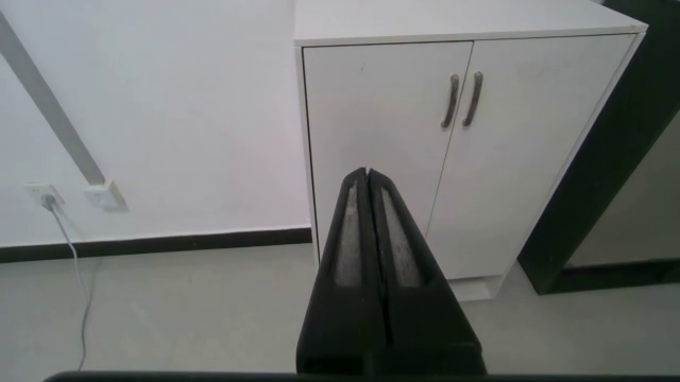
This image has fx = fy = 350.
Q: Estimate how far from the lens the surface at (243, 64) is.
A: 65.7 cm
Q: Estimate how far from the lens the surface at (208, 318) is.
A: 86.4 cm
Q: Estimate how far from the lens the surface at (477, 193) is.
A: 60.9 cm
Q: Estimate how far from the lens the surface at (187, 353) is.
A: 80.6 cm
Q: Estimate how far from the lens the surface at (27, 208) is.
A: 86.0 cm
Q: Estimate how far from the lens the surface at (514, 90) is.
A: 47.5 cm
